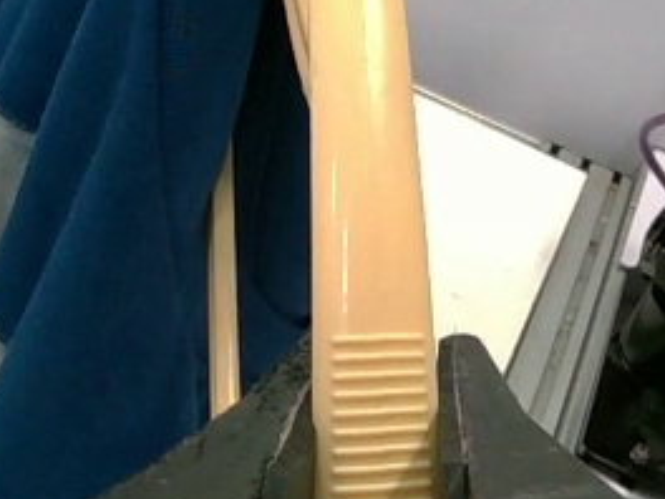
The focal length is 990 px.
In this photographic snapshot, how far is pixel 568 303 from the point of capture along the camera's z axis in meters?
0.67

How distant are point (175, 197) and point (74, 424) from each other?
5.3cm

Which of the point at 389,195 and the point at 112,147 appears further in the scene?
the point at 112,147

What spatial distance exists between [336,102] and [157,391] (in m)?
0.11

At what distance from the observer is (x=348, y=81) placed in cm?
11.7

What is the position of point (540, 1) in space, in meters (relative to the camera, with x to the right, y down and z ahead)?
(0.176, -0.209, 0.820)

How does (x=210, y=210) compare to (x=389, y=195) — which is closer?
(x=389, y=195)

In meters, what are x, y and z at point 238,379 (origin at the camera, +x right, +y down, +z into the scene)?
(-0.019, 0.027, 0.207)

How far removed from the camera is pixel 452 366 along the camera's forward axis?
0.12 metres

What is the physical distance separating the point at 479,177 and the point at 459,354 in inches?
25.35

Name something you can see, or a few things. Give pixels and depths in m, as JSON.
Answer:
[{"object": "t-shirt", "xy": [74, 132], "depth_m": 0.198}]

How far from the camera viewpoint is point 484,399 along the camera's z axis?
11.1 centimetres

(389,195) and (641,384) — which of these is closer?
(389,195)

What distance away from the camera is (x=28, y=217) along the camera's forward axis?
0.21 meters

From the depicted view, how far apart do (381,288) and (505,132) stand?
29.18 inches

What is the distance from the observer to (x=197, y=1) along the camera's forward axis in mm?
166

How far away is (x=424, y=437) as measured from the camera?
10.4cm

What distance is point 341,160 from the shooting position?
0.11 metres
